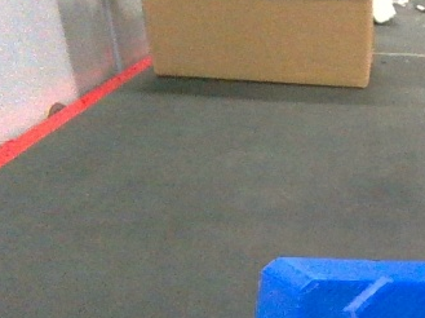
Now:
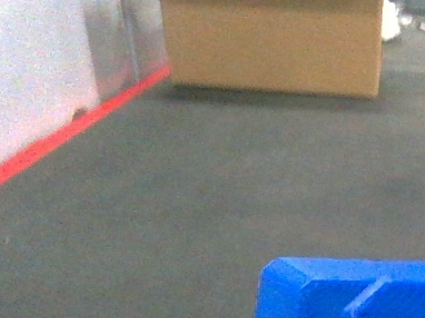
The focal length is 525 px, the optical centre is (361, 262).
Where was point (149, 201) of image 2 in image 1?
[123, 206]
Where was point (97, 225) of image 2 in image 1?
[66, 235]
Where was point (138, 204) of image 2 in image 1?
[111, 211]
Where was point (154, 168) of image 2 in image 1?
[130, 169]
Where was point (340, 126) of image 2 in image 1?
[328, 119]
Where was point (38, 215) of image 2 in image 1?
[4, 223]
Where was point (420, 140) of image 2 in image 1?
[411, 134]
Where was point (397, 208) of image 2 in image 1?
[383, 212]
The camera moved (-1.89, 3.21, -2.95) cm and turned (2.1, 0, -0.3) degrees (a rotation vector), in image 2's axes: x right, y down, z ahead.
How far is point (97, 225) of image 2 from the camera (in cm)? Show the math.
Match in image 1: (66, 235)
Lens distortion: small
Without the rotation = (66, 235) rotated by (-2.1, 0, 0.3) degrees = (66, 253)
Parallax in x = 66 - 97 = -31 px
Pixels from centre = 66 - 361 = -295 px
Depth = (focal length * move right - pixels from centre * move ahead) / parallax = (525 * (-1.89) - (-295) * (-2.95)) / (-31) = (-992.25 - 870.25) / (-31) = -1862.5 / (-31) = 60.1 cm
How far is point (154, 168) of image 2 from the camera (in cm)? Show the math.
Match in image 1: (130, 169)
Lens distortion: small
Without the rotation = (130, 169) rotated by (-2.1, 0, 0.3) degrees = (132, 188)
Parallax in x = 132 - 154 = -22 px
Pixels from centre = 132 - 361 = -229 px
Depth = (focal length * move right - pixels from centre * move ahead) / parallax = (525 * (-1.89) - (-229) * (-2.95)) / (-22) = (-992.25 - 675.55) / (-22) = -1667.8 / (-22) = 75.8 cm
